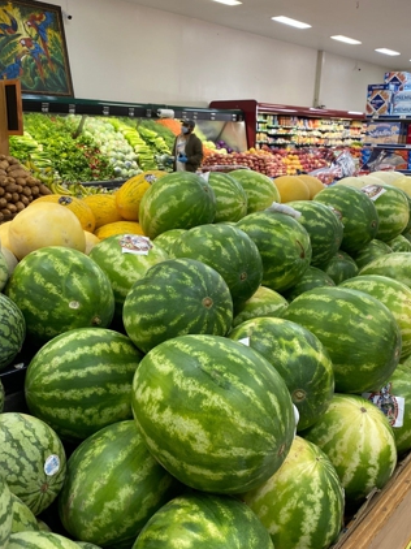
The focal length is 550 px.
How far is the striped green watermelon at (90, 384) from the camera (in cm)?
108.5
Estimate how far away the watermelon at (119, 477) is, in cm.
91.1
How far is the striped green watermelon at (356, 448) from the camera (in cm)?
114.9
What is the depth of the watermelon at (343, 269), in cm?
191.7
